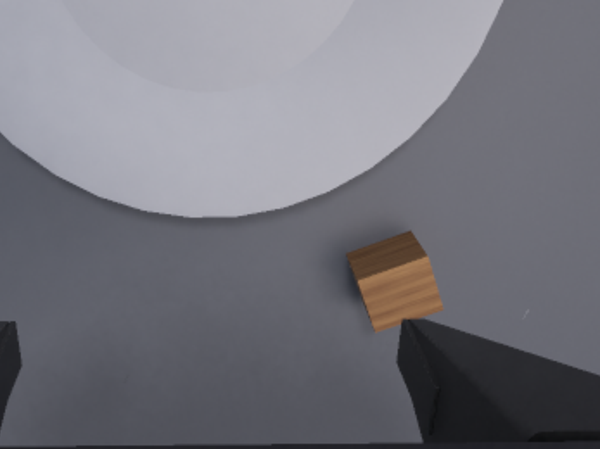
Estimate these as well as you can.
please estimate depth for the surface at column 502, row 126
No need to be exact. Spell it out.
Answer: twenty-five centimetres
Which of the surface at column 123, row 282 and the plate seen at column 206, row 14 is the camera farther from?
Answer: the surface at column 123, row 282
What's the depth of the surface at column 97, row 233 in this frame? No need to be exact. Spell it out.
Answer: twenty-five centimetres
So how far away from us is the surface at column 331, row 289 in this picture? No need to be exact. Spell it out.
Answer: twenty-seven centimetres
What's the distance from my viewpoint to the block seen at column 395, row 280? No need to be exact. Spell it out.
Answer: twenty-four centimetres
